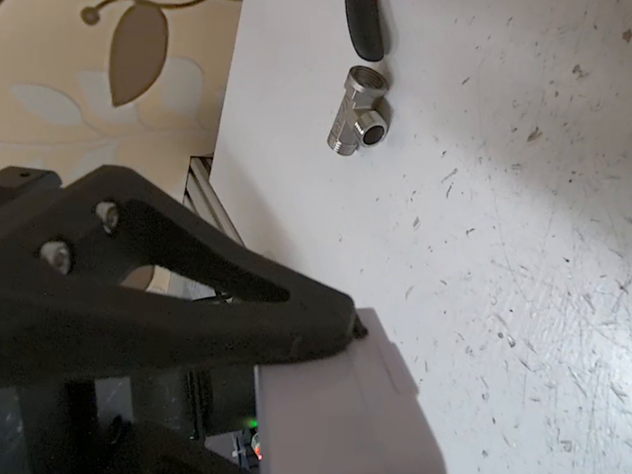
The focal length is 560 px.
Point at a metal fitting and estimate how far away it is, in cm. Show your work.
Location: (360, 123)
Opposite edges: (351, 153), (376, 72)
Size in the image = √((376 - 351)² + (153 - 72)²) = 85 px
True size ≈ 4.9 cm
Distance from the camera = focal length × true size / size in the image = 560 × 4.9 / 85 = 32.3 cm
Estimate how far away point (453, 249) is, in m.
0.289
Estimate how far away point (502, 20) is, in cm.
26.3
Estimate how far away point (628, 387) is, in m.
0.212
